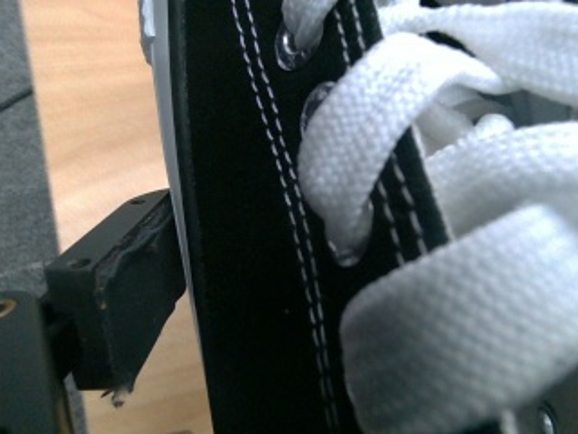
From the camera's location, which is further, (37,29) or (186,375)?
(37,29)

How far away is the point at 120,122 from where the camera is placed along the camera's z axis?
225mm

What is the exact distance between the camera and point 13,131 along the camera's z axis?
0.850m

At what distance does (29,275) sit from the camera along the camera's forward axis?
0.798 meters

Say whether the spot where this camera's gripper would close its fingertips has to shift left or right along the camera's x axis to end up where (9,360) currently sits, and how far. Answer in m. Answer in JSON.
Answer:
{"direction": "left", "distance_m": 0.052}

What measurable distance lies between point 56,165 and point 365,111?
20.5 centimetres

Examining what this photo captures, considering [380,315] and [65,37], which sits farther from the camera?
[65,37]

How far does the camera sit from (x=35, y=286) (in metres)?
0.797

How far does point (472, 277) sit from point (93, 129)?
223mm

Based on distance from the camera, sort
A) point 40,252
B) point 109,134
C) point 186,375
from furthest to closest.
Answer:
1. point 40,252
2. point 109,134
3. point 186,375

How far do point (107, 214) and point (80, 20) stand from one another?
12.3cm

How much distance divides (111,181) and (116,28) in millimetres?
100

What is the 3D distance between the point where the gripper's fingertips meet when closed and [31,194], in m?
0.892

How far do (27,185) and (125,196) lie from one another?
2.479ft

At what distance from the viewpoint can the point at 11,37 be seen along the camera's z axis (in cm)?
91.2

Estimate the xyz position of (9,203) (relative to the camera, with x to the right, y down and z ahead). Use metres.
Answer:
(-0.548, -0.027, 0.813)

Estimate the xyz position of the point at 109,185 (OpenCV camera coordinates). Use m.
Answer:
(-0.094, -0.017, 0.213)

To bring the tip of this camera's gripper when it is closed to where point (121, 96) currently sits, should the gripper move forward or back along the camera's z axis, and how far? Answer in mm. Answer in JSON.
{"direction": "forward", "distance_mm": 124}

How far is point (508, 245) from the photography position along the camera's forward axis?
4.8 centimetres

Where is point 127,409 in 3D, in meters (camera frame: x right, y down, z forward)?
(-0.073, 0.087, 0.183)

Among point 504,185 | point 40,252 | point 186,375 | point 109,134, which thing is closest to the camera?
point 504,185

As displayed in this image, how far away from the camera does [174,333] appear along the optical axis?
0.646 ft

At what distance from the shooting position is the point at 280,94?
6.9 centimetres

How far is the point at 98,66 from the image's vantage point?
0.765 ft

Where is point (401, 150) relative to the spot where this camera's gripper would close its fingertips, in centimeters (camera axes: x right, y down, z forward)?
(0.3, -0.4, -5.5)

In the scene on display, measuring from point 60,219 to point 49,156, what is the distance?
36 mm
